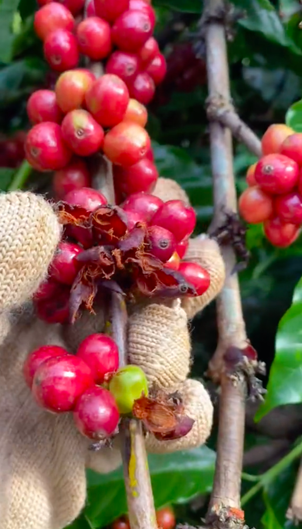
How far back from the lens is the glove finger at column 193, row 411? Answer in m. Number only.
0.257
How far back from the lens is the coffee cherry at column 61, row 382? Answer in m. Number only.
0.223
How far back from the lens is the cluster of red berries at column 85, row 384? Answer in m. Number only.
0.228
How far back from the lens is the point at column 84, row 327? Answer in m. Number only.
0.258
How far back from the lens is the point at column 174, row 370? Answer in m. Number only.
0.248
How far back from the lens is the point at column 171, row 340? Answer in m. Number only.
0.249
